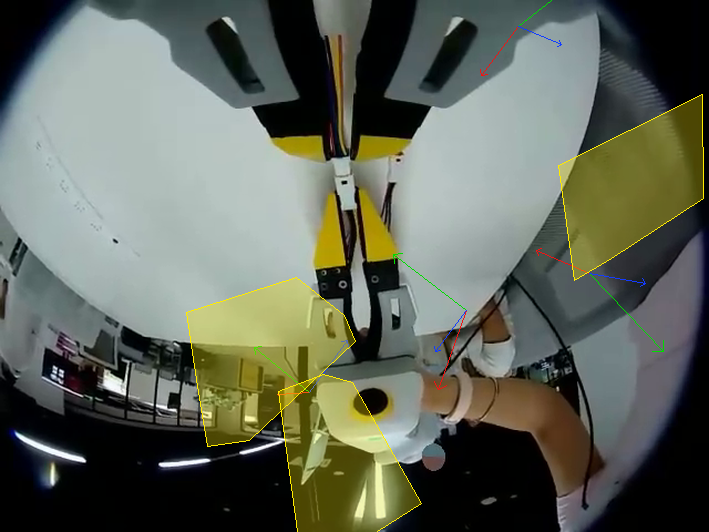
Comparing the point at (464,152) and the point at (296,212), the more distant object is the point at (296,212).
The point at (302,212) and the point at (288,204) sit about 1.6 centimetres from each other.
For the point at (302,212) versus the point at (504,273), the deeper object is the point at (504,273).
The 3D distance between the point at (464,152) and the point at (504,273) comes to 26.0 centimetres.
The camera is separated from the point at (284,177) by 17.7 centimetres.
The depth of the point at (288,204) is 20.1 centimetres.
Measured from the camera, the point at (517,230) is 23.6 centimetres away.
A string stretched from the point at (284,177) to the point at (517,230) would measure 27.6 centimetres.
